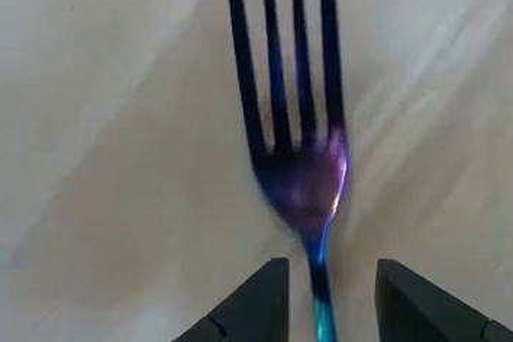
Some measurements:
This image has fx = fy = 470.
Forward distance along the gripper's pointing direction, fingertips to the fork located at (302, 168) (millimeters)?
14 mm.
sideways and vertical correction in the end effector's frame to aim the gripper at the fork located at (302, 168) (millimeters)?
9 mm left; 24 mm up.
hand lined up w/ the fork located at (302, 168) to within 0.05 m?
Yes.
